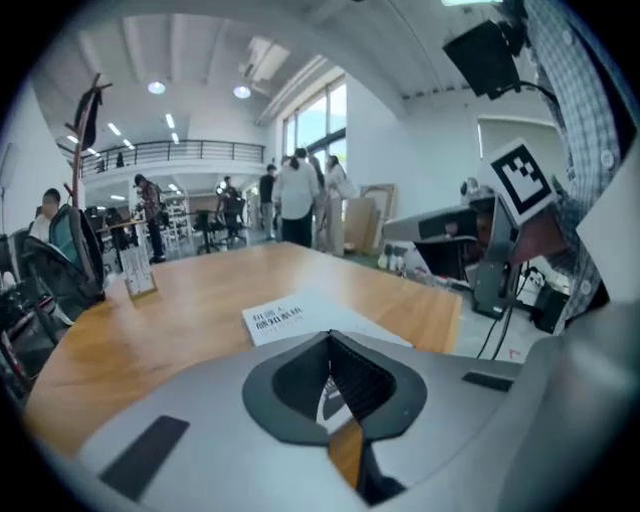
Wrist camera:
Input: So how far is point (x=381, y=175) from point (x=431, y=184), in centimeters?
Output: 88.2 centimeters.
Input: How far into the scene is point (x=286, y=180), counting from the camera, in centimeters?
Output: 174.5 centimeters.
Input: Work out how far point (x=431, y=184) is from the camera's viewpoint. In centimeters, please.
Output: 186.3 centimeters.
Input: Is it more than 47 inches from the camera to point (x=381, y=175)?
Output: Yes.
